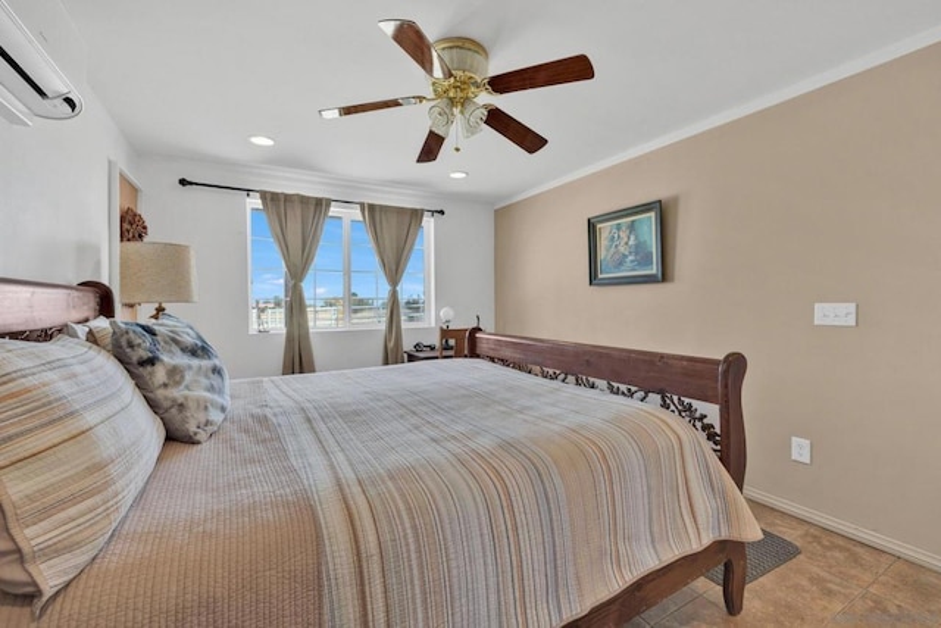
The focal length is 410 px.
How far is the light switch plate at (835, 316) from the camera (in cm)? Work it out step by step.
Opposite edges: (813, 314), (857, 314)
Real span ≈ 22.9 cm
Apparent span = 857 - 813 = 44 px
Distance = focal length × real span / apparent span = 410 × 22.9 / 44 = 213.4 cm
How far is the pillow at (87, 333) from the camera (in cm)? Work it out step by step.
Opposite edges: (62, 327), (112, 346)
Real span ≈ 16.0 cm
Apparent span = √((112 - 62)² + (346 - 327)²) = 53 px
Distance = focal length × real span / apparent span = 410 × 16.0 / 53 = 123.8 cm
